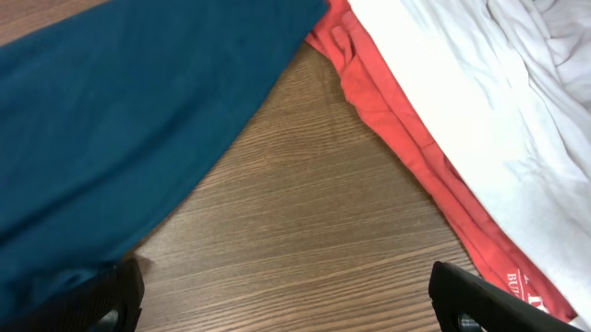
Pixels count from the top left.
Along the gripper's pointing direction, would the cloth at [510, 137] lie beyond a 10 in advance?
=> No.
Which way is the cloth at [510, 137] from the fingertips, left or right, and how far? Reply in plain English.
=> To line the gripper up with the cloth at [510, 137], it needs to move 7.6 in to the right.
